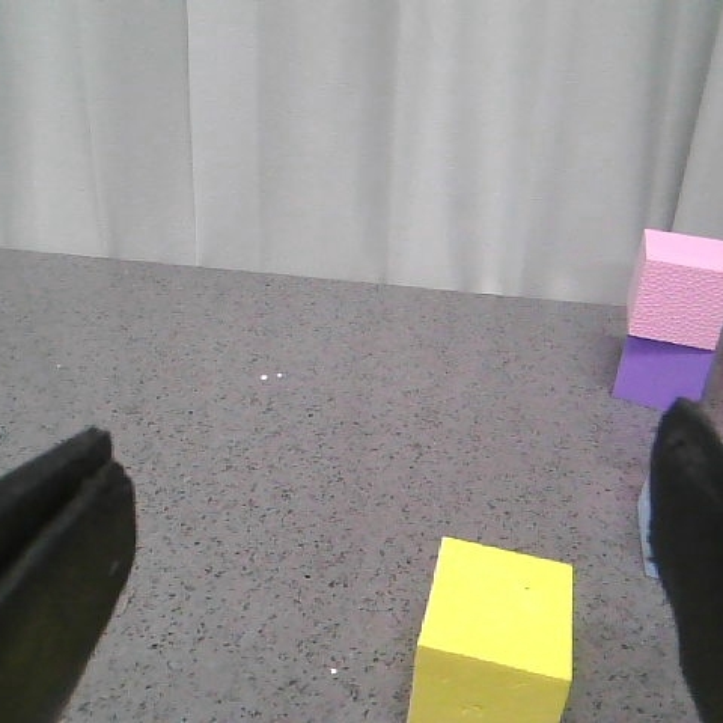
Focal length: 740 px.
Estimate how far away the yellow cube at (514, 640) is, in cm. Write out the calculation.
True size ~ 6.0 cm
Opposite edges: (421, 629), (573, 647)
Size in the image = sqrt((573 - 421)**2 + (647 - 629)**2) = 153 px
Distance from the camera = focal length * true size / size in the image = 740 * 6.0 / 153 = 29.0 cm
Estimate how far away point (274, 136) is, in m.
0.652
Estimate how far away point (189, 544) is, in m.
0.404
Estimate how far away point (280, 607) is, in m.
0.373
